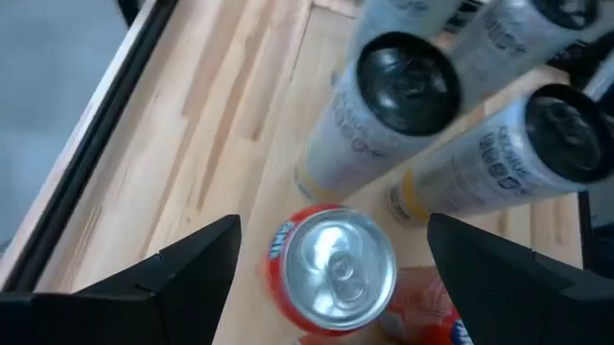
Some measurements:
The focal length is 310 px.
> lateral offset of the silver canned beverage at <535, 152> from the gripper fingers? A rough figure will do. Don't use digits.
Right ninety-eight millimetres
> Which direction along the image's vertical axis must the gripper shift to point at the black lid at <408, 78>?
Up
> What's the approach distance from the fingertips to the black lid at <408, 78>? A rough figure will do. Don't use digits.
Fifty-three millimetres
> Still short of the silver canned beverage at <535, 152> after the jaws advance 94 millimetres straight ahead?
No
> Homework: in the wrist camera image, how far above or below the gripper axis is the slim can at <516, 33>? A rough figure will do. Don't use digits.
Up seventy-three millimetres
